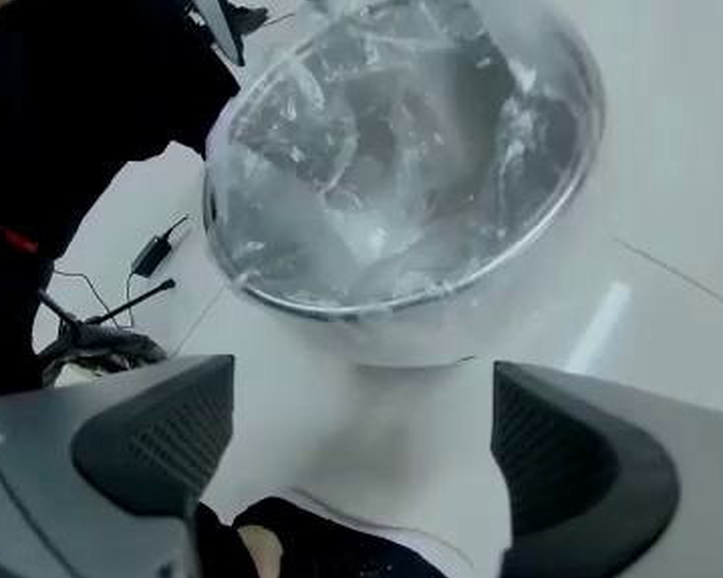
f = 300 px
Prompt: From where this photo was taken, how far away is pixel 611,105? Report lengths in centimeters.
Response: 34 cm.

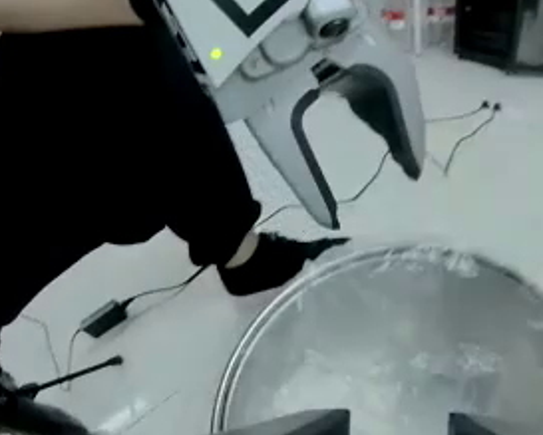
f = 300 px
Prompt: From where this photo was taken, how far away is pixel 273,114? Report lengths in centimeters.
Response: 19 cm.

